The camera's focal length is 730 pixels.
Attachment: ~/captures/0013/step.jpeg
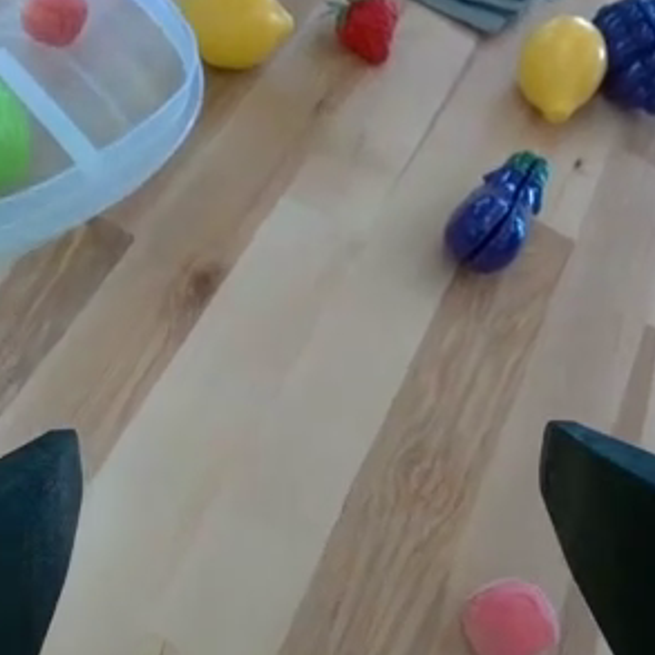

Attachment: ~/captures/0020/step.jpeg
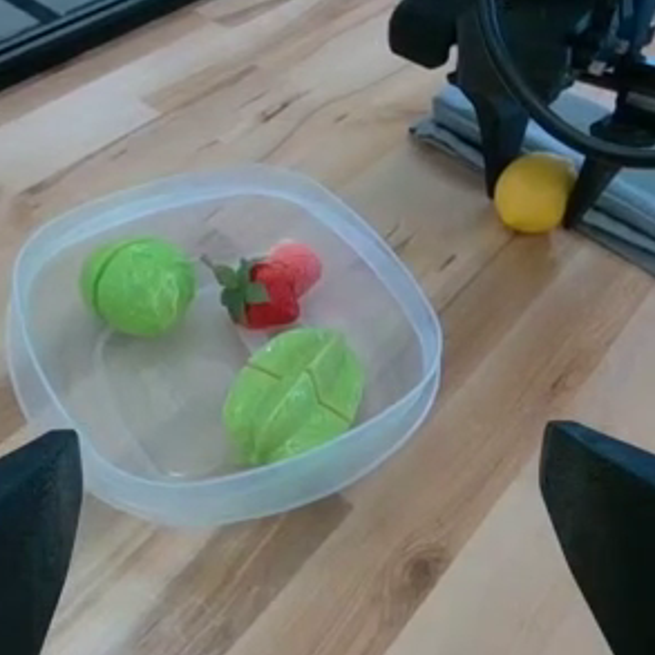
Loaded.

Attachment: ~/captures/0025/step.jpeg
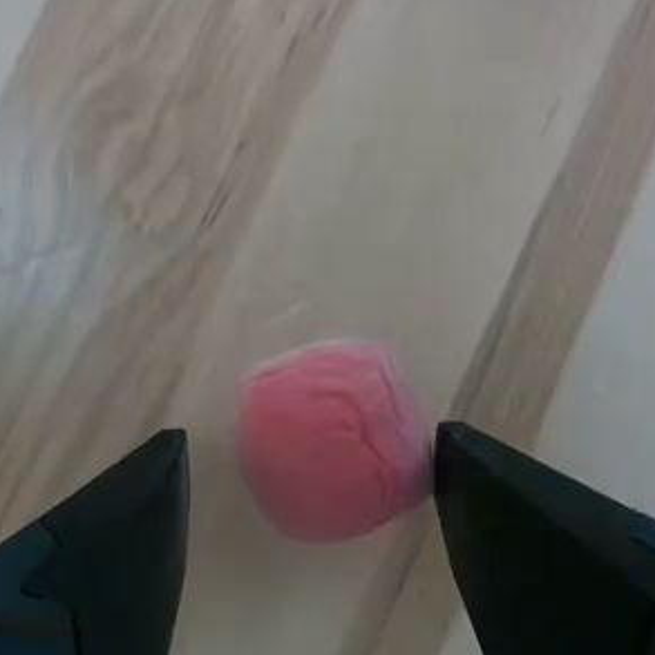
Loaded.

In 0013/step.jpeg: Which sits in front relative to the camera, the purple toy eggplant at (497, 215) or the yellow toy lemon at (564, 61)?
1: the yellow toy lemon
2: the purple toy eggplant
2

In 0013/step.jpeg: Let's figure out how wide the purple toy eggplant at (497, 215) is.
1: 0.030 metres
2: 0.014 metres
1

